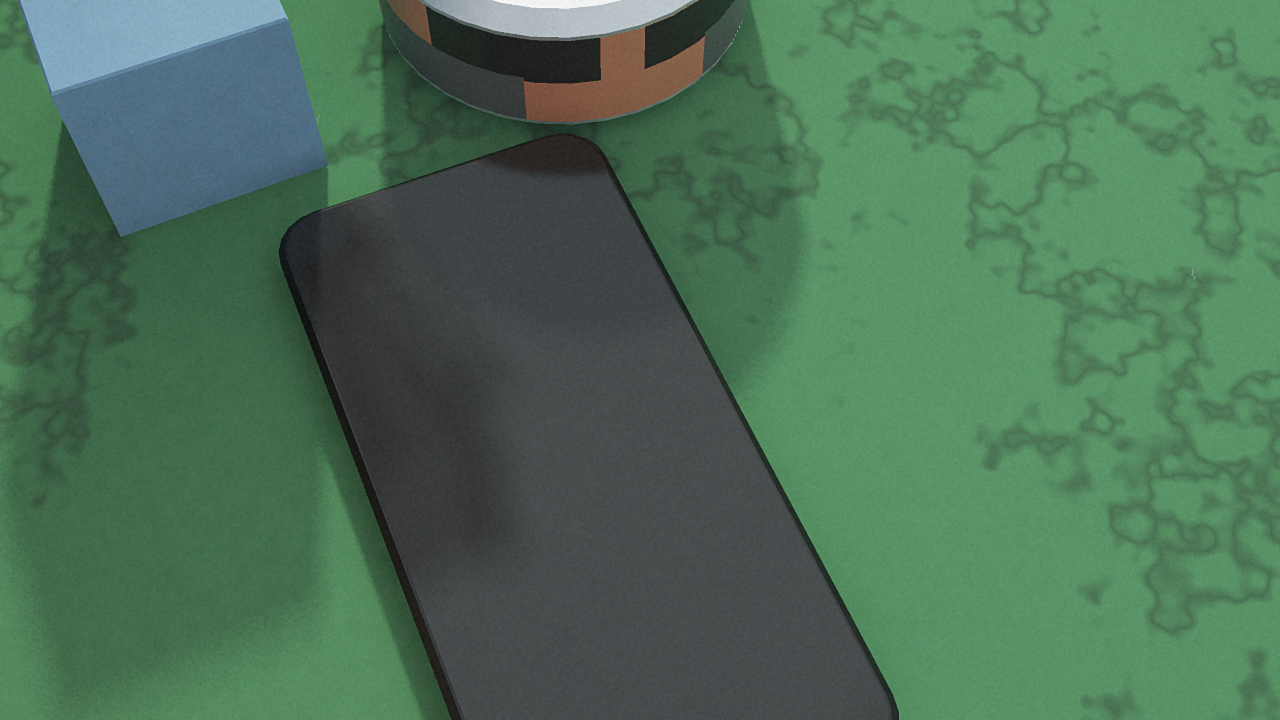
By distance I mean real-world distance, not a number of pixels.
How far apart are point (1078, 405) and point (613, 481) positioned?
0.308 ft

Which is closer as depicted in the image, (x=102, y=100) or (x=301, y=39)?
(x=102, y=100)

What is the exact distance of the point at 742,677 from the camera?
0.830ft

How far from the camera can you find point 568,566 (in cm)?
26.3

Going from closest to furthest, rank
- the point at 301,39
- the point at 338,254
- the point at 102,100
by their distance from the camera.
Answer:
the point at 102,100, the point at 338,254, the point at 301,39

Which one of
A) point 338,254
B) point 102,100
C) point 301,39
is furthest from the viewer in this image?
point 301,39

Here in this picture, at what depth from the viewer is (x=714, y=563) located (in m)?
0.264

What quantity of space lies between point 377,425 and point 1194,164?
18.4 cm

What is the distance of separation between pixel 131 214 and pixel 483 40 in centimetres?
8.1

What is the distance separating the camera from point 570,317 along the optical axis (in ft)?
0.950

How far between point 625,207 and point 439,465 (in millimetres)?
68

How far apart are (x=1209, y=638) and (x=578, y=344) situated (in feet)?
0.419

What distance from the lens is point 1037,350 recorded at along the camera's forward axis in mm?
297

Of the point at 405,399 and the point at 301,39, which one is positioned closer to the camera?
the point at 405,399

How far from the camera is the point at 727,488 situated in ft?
0.889

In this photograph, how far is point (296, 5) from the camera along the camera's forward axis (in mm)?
341

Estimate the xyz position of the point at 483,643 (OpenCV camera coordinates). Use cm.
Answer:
(-2.7, 4.9, 25.5)

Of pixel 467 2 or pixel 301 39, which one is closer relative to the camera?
pixel 467 2

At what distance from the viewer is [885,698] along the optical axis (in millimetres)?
252

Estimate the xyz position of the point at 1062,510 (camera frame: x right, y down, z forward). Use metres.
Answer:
(0.080, 0.028, 0.279)

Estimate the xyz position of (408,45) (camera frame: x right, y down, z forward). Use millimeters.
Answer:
(-50, -68, 321)

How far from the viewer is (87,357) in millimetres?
293

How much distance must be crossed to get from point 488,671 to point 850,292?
0.357 feet
